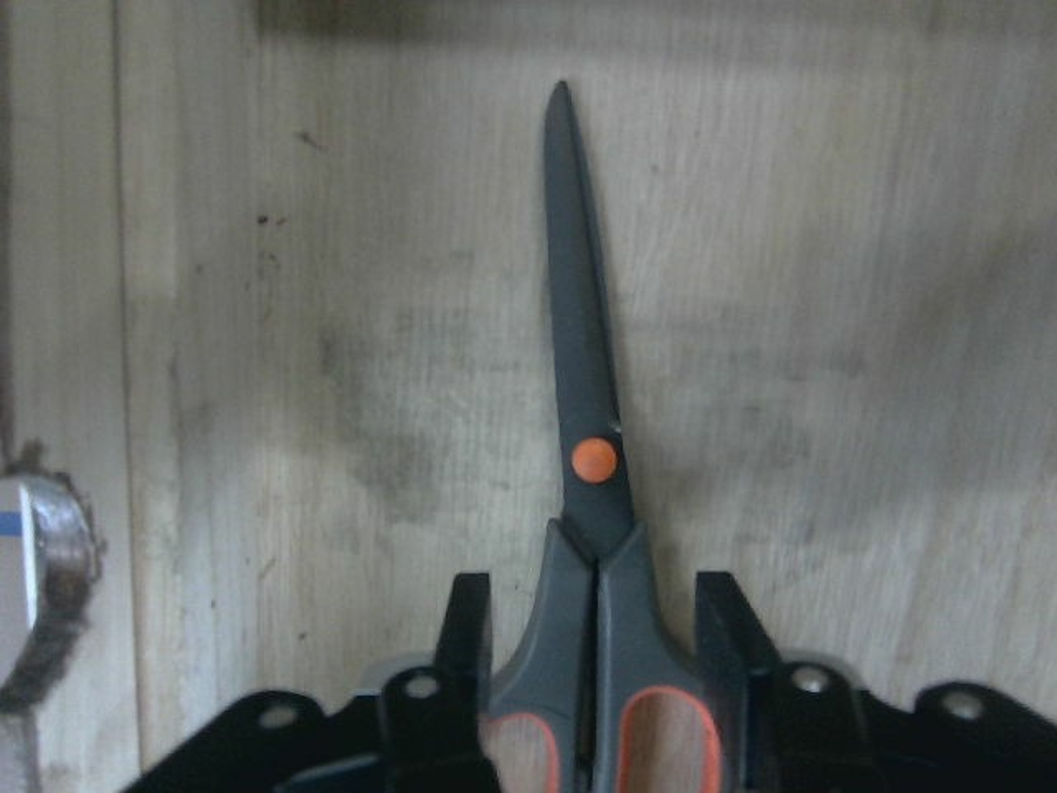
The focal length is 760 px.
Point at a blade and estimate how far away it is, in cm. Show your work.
Pixel: (600, 516)
Opposite edges: (547, 109), (602, 555)
Size in pixels = √((602 - 547)² + (555 - 109)²) = 449 px
Real size ≈ 9.3 cm
Distance = focal length × real size / size in pixels = 760 × 9.3 / 449 = 15.7 cm
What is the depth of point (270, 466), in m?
0.17
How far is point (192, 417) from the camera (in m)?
0.15
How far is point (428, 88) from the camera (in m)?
0.16
